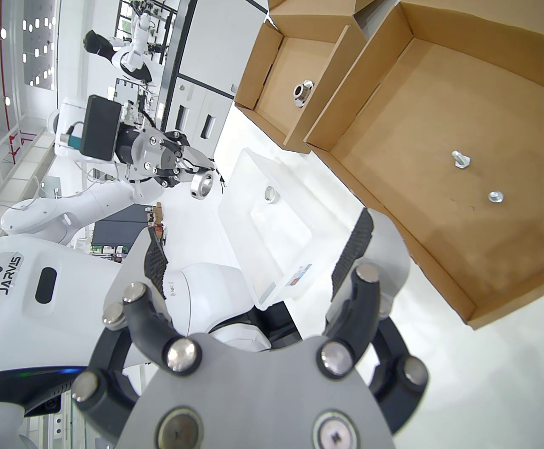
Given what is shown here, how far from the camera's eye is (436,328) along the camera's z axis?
0.232 metres

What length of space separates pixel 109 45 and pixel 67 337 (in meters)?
2.395

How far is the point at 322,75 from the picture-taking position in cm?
32.5

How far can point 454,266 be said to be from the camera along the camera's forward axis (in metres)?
0.220

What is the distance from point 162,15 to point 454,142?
3.501 metres

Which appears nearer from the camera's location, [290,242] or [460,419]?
[460,419]

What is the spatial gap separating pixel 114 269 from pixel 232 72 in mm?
921

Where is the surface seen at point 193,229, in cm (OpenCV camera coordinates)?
(-99.9, 17.3, 294.1)

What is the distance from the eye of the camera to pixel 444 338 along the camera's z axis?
0.223 m

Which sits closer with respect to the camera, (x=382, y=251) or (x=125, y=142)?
(x=382, y=251)

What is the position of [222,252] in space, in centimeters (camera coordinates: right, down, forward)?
(-43.6, 37.6, 219.6)

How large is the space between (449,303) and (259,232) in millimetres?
419

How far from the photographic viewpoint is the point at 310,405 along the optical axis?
0.158ft

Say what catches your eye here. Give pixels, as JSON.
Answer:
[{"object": "smaller ring", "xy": [270, 194]}]

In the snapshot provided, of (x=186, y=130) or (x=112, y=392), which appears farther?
(x=186, y=130)

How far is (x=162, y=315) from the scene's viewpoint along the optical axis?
0.251 feet

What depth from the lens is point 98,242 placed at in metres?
3.646

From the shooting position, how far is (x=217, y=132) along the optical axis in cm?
107.0
